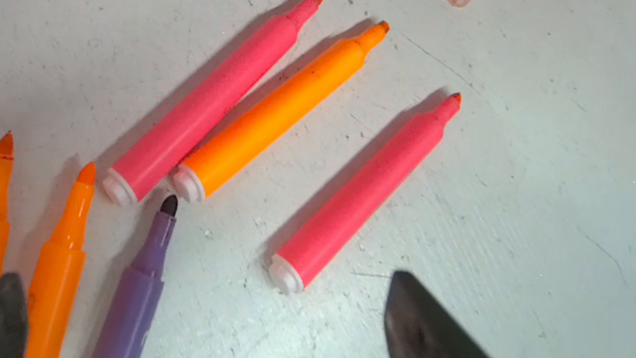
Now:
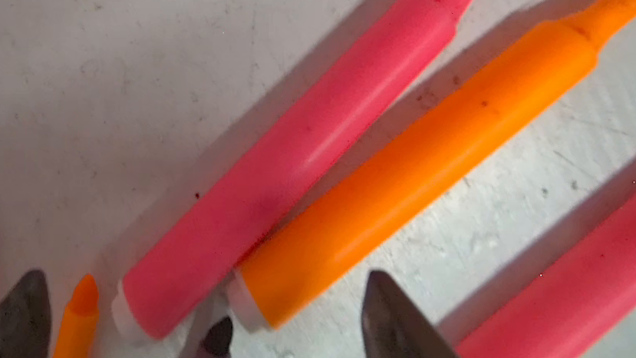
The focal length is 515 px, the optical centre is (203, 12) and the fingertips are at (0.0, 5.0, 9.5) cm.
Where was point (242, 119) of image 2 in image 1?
[183, 82]
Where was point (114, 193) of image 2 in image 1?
[103, 121]
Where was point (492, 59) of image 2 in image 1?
[316, 57]
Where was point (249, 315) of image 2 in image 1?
[189, 191]
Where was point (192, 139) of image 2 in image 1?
[153, 91]
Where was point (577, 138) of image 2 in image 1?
[361, 108]
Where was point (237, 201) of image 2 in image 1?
[184, 120]
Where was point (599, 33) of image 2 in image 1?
[366, 45]
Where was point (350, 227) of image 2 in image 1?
[248, 140]
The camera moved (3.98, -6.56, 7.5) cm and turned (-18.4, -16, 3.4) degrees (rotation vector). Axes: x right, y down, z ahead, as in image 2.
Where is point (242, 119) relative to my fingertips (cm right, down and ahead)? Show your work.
In image 1: (183, 82)
Lens distortion: small
Without the rotation = (183, 82) rotated by (18.4, 16, -3.4) degrees = (330, -90)
Shift in y = -90 - 119 = -209 px
Pixels from centre = -90 - 12 = -102 px
Depth = (focal length * move down - pixels from centre * move ahead) / shift = (515 * (-6.56) - (-102) * 7.5) / (-209) = (-3378.4 - (-765)) / (-209) = -2613.4 / (-209) = 12.5 cm
Right of the camera ≈ 1.0 cm
Down from the camera ≈ 2.4 cm
From the fingertips = (right, down, depth) - fingertips = (1.0, 2.4, 12.5) - (0.0, 5.0, 9.5) = (1.0, -2.6, 3.0) cm
Would closing now pinch that exact spot? no
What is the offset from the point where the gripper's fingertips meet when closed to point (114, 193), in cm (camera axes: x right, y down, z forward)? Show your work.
In image 1: (103, 121)
Lens distortion: small
Without the rotation = (103, 121) rotated by (18.4, 16, -3.4) degrees = (251, -46)
Shift in y = -46 - 193 = -239 px
Pixels from centre = -46 - 12 = -58 px
Depth = (focal length * move down - pixels from centre * move ahead) / shift = (515 * (-6.56) - (-58) * 7.5) / (-239) = (-3378.4 - (-435)) / (-239) = -2943.4 / (-239) = 12.3 cm
Right of the camera ≈ -2.1 cm
Down from the camera ≈ 4.1 cm
From the fingertips = (right, down, depth) - fingertips = (-2.1, 4.1, 12.3) - (0.0, 5.0, 9.5) = (-2.1, -0.9, 2.8) cm
Would closing now pinch that exact spot? no
